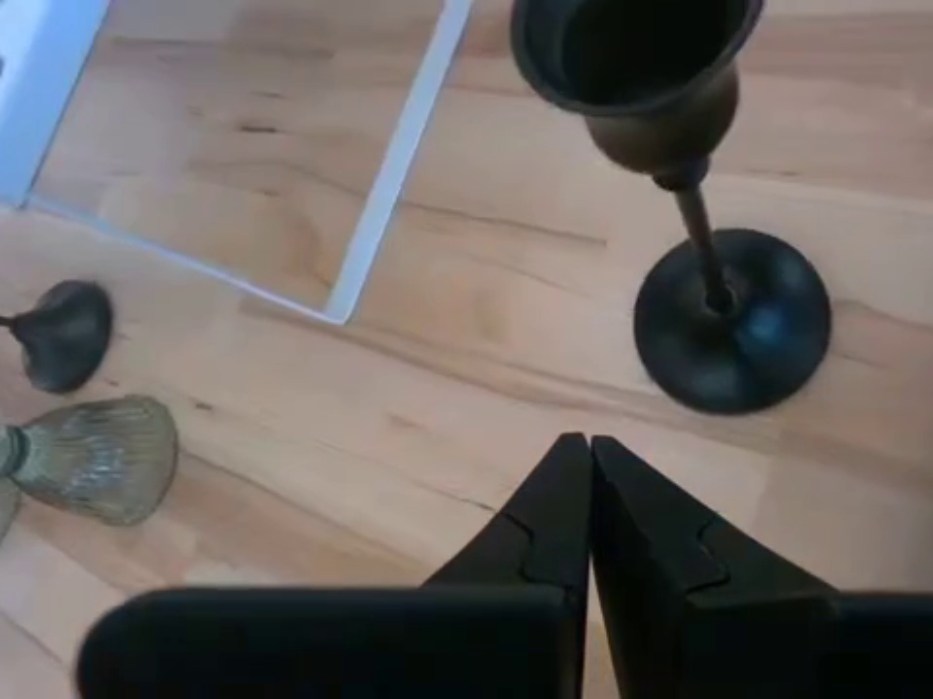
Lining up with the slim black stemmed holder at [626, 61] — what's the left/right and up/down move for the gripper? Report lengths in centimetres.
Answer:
0.3 to the right, 6.3 up
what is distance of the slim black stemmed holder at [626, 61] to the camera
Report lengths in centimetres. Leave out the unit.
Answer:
8.8
